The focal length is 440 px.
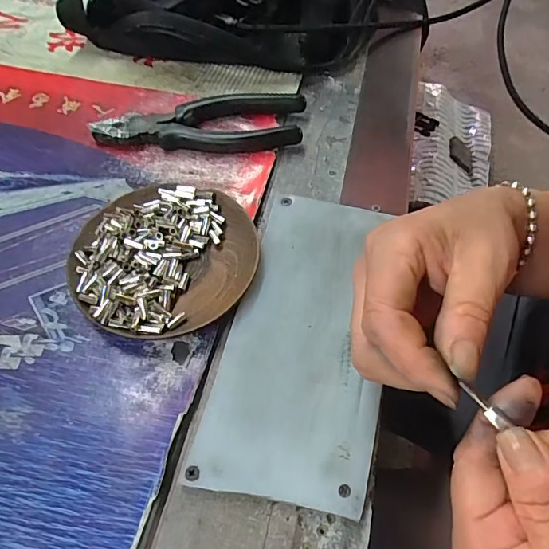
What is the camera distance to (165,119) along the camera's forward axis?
0.358 meters

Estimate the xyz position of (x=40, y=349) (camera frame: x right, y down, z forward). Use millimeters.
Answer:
(-140, 45, 267)

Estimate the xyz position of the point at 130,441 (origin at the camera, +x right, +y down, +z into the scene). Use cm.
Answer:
(-7.8, 9.1, 23.7)

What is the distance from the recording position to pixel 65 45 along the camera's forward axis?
43.1cm

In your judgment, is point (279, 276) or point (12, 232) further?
point (12, 232)

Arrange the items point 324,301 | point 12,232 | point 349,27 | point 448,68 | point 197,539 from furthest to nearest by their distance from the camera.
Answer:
point 448,68, point 349,27, point 12,232, point 324,301, point 197,539

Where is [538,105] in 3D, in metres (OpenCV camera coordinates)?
(0.810, -0.516, 1.365)

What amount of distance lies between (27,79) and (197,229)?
0.764 feet

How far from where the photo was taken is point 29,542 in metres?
0.212

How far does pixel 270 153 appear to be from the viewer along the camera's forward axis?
35.6 cm

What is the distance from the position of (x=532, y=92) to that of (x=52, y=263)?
5.113ft

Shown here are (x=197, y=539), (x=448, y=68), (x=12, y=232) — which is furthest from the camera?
(x=448, y=68)

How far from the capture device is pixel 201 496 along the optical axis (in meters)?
0.223

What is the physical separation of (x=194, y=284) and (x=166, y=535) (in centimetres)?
14.2

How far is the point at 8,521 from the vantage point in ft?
0.711

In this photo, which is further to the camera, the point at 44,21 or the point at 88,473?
the point at 44,21

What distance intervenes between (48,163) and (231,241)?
163 millimetres

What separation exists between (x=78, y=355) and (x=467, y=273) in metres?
0.219

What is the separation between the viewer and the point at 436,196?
40.43 inches

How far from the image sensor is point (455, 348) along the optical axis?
0.176 meters

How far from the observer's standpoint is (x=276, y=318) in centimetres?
26.9

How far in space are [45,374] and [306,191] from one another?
0.700 feet

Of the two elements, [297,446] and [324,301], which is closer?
[297,446]
